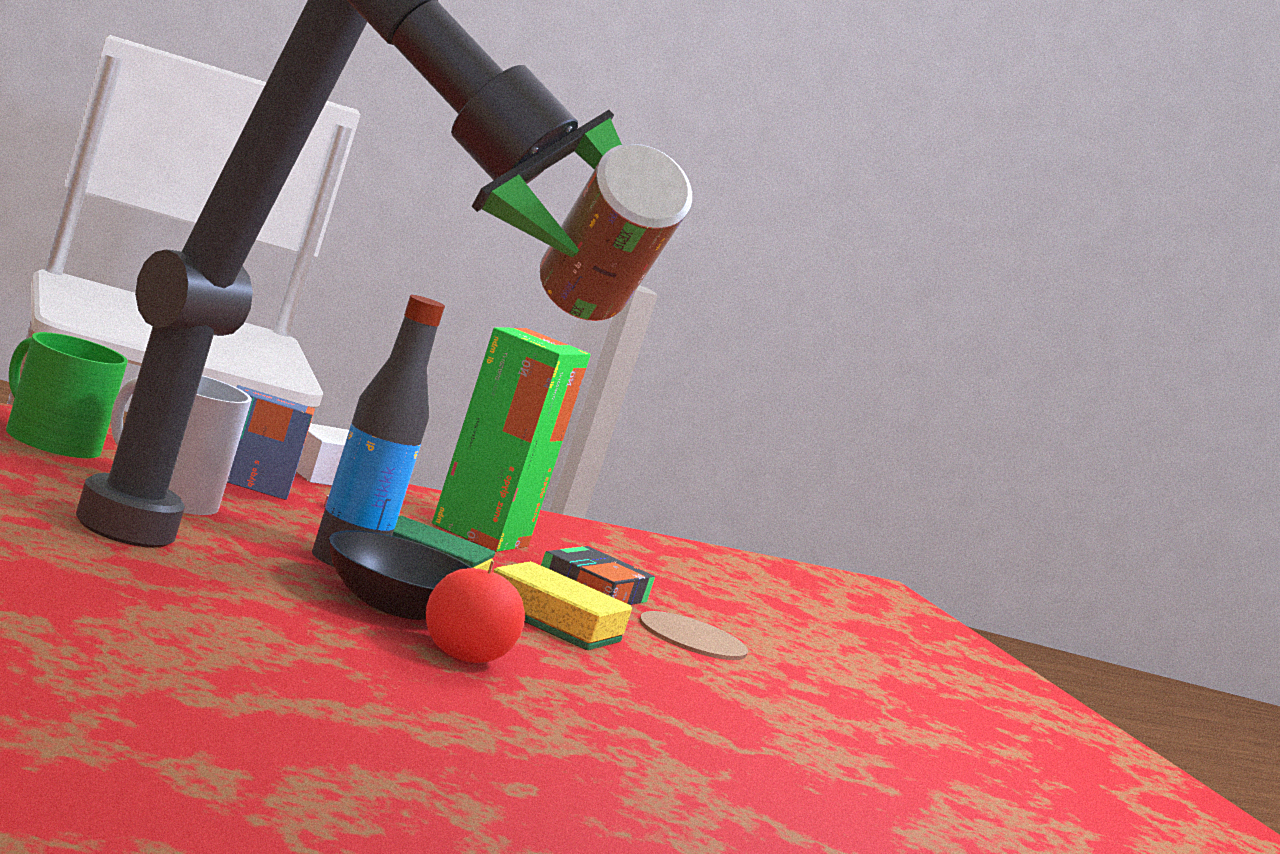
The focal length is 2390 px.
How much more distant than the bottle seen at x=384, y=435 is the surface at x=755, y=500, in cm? approximately 355 cm
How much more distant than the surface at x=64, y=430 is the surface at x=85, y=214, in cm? approximately 294 cm
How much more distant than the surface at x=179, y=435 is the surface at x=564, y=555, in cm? approximately 29 cm
